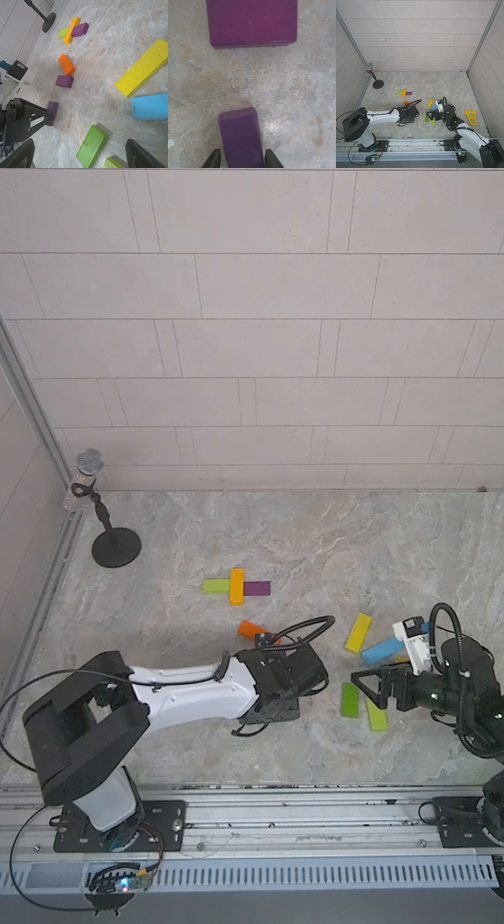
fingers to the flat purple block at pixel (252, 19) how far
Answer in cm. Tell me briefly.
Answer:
Close to 9.5 centimetres.
